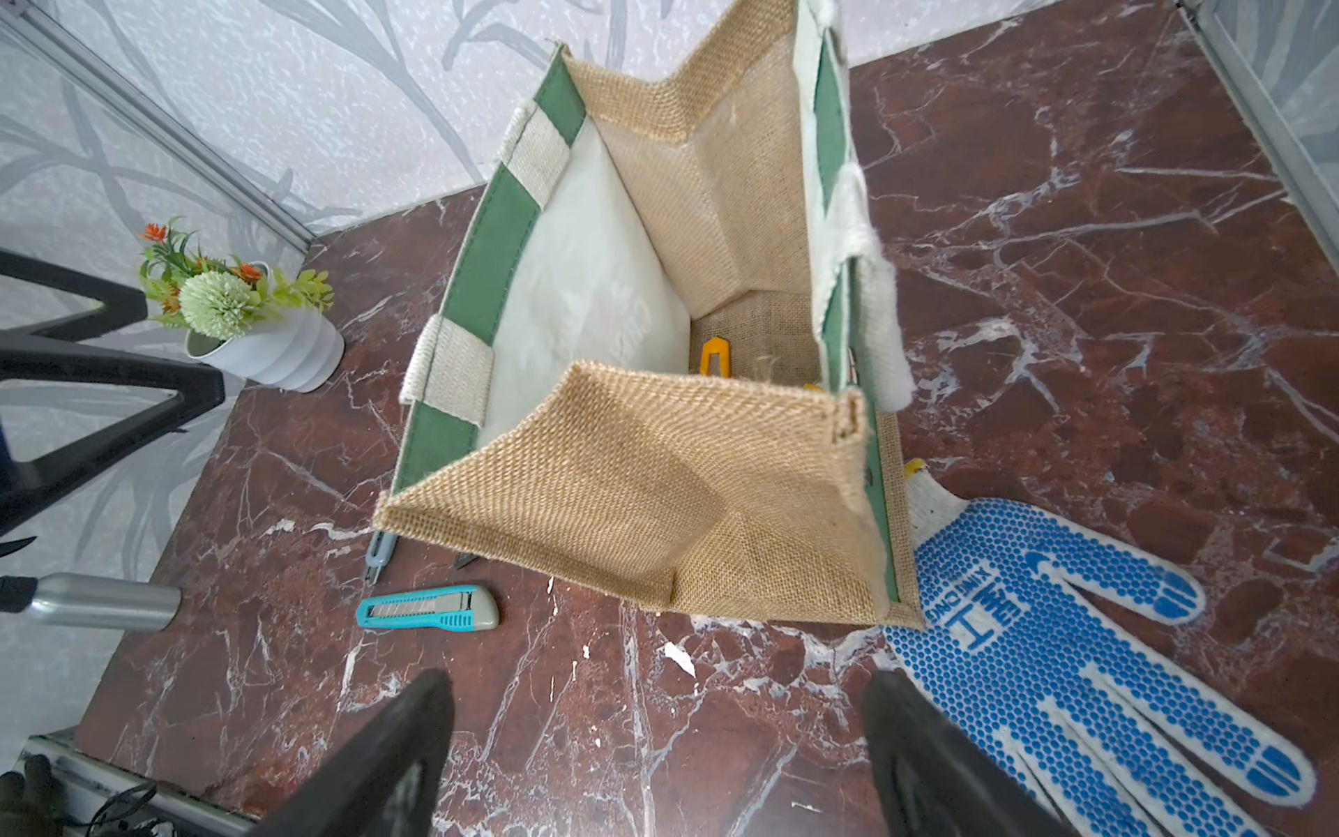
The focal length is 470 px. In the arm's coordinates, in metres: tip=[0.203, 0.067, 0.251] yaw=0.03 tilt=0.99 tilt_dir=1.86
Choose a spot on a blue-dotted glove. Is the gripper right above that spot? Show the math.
Blue-dotted glove: at (1071, 652)
Going straight down, the gripper lands at: (797, 687)
Offset right in the picture ≈ 0.148 m
Offset up in the picture ≈ 0.017 m
Picture right, in the arm's axes = (cos(yaw), sin(yaw)) = (cos(0.03), sin(0.03)) = (1.000, 0.030)
Picture up, in the arm's axes = (-sin(yaw), cos(yaw)) = (-0.030, 1.000)
Move = offset right * picture right + offset up * picture up = 0.148 * (1.000, 0.030) + 0.017 * (-0.030, 1.000) = (0.147, 0.021) m
Goal = tip + move = (0.203, 0.067) + (0.147, 0.021) = (0.350, 0.088) m
Length of the move = sqrt(0.147^2 + 0.021^2) = 0.148 m
Lined up (within 0.02 m)? 0.148 >= 0.02, so no
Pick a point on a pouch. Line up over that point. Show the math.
Pouch: at (652, 494)
Going straight down, the gripper lands at: (797, 687)
Offset right in the picture ≈ -0.039 m
Offset up in the picture ≈ 0.074 m
Picture right, in the arm's axes = (cos(yaw), sin(yaw)) = (cos(0.03), sin(0.03)) = (1.000, 0.030)
Picture up, in the arm's axes = (-sin(yaw), cos(yaw)) = (-0.030, 1.000)
Move = offset right * picture right + offset up * picture up = -0.039 * (1.000, 0.030) + 0.074 * (-0.030, 1.000) = (-0.041, 0.073) m
Goal = tip + move = (0.203, 0.067) + (-0.041, 0.073) = (0.162, 0.140) m
Length of the move = sqrt((-0.041)^2 + 0.073^2) = 0.084 m
Lined up already (within 0.02 m)? 0.084 >= 0.02, so no
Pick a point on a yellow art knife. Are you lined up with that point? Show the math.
Yellow art knife: at (716, 356)
Going straight down, the gripper lands at: (797, 687)
Offset right in the picture ≈ -0.035 m
Offset up in the picture ≈ 0.235 m
Picture right, in the arm's axes = (cos(yaw), sin(yaw)) = (cos(0.03), sin(0.03)) = (1.000, 0.030)
Picture up, in the arm's axes = (-sin(yaw), cos(yaw)) = (-0.030, 1.000)
Move = offset right * picture right + offset up * picture up = -0.035 * (1.000, 0.030) + 0.235 * (-0.030, 1.000) = (-0.042, 0.234) m
Goal = tip + move = (0.203, 0.067) + (-0.042, 0.234) = (0.161, 0.301) m
Length of the move = sqrt((-0.042)^2 + 0.234^2) = 0.238 m
Lined up (within 0.02 m)? 0.238 >= 0.02, so no
